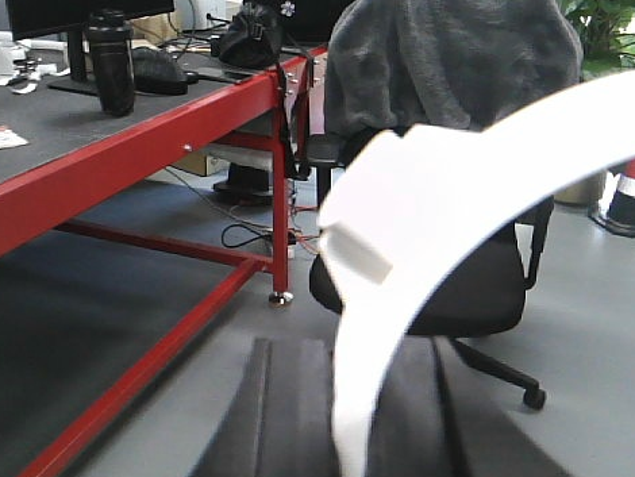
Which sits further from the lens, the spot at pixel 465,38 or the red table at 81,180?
That's the spot at pixel 465,38.
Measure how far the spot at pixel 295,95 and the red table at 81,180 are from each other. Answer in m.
Best guess: 0.889 m.
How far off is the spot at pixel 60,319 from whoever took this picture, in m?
About 2.110 m.
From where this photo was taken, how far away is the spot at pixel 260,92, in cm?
It's roughly 177.3 cm from the lens.
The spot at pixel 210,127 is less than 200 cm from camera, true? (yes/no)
yes
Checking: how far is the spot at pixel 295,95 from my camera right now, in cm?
Its depth is about 194.0 cm.
